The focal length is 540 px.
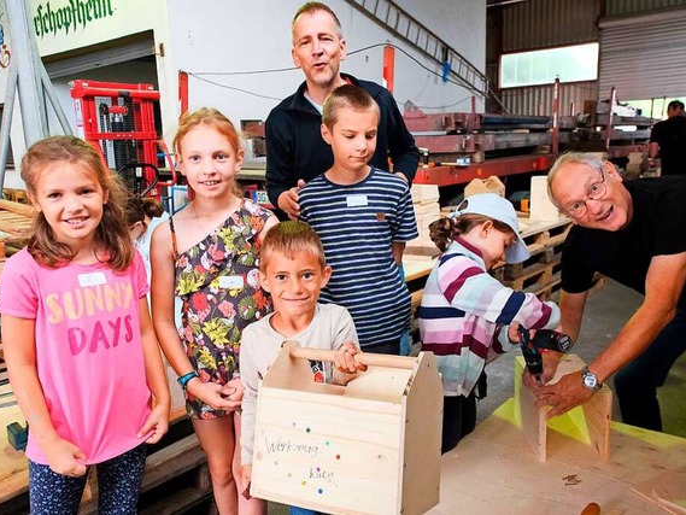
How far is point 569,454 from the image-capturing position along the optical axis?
1767mm

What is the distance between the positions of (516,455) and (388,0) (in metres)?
9.33

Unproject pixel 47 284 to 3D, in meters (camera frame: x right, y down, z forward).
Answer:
(-0.79, 0.07, 1.49)

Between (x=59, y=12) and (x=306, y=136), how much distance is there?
813 centimetres

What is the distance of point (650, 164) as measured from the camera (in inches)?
319

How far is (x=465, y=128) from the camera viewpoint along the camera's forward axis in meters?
5.44

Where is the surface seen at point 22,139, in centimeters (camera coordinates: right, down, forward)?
(-559, -206, 965)

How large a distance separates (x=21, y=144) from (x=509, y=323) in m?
10.3

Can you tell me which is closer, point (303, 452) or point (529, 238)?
point (303, 452)

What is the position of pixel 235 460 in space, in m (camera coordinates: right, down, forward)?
(-0.35, 0.66, 1.78)

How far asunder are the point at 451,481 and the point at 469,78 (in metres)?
12.0

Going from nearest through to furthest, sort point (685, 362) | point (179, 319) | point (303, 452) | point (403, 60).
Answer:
point (303, 452)
point (179, 319)
point (685, 362)
point (403, 60)

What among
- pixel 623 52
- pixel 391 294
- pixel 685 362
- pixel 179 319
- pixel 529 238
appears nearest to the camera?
pixel 391 294

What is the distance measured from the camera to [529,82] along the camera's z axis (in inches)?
668

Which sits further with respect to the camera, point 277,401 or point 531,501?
point 531,501

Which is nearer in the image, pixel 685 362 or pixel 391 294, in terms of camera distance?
pixel 391 294

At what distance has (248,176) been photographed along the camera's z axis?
5.47 meters

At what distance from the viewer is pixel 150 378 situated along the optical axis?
1723 mm

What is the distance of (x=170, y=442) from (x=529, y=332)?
1.72 metres

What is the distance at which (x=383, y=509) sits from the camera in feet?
3.70

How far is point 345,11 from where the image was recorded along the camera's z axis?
8847 mm

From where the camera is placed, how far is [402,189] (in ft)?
6.31

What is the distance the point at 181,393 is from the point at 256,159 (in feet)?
15.4
